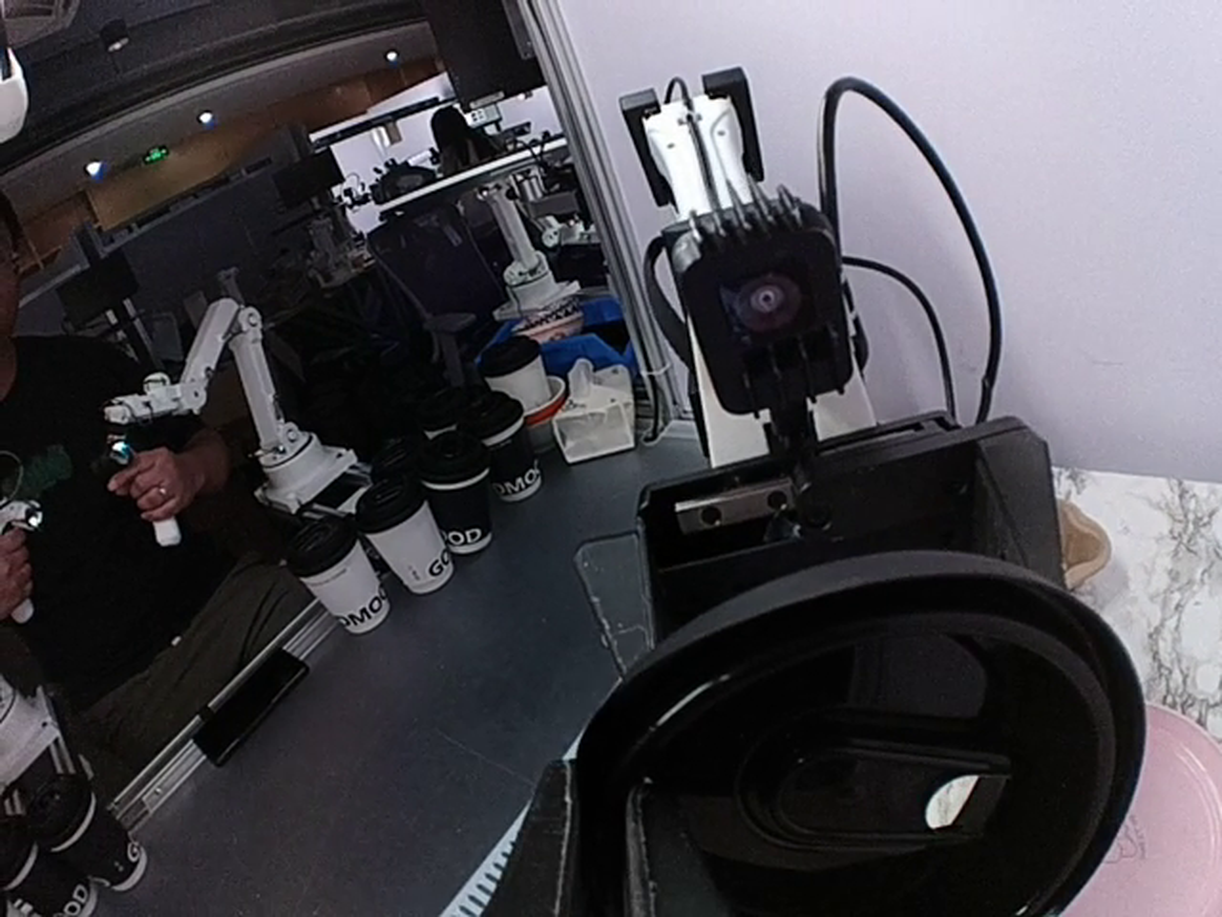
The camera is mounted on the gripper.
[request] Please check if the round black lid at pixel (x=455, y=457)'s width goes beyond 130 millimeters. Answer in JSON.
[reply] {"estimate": false}
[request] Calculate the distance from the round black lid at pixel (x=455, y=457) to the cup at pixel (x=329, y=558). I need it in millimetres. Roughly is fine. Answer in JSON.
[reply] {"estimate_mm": 177}
